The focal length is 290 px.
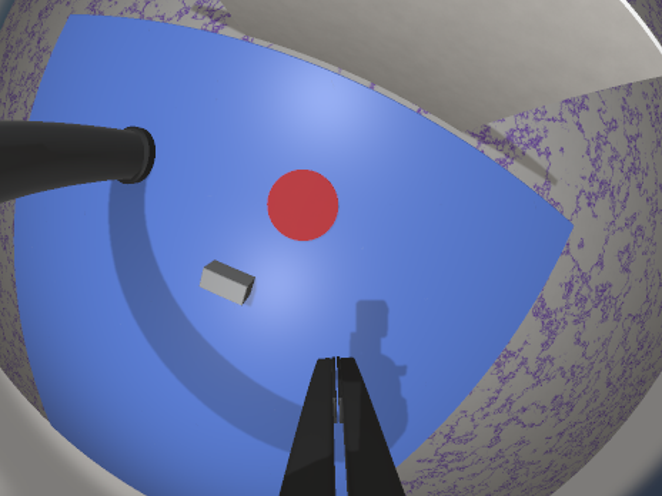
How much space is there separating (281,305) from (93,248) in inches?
14.96

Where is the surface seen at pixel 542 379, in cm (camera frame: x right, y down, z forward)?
(149.0, 94.9, 147.4)

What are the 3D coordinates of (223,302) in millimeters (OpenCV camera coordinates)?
(-165, 84, 411)

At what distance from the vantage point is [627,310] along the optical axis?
1328 mm

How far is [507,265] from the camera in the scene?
0.378 metres

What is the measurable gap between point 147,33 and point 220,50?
16.5 cm

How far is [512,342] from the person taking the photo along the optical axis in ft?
4.590

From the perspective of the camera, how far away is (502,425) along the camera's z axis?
1.585 metres

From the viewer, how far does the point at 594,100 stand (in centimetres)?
101.4

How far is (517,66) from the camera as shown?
1.565 feet

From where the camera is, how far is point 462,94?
31.20 inches

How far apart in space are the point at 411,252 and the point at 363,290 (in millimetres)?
85

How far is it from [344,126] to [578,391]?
271.5 centimetres

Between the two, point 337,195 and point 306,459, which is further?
point 337,195

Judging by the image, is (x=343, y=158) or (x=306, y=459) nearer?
(x=306, y=459)

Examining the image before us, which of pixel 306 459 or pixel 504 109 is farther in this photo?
pixel 504 109

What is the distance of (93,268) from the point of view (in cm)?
41.3
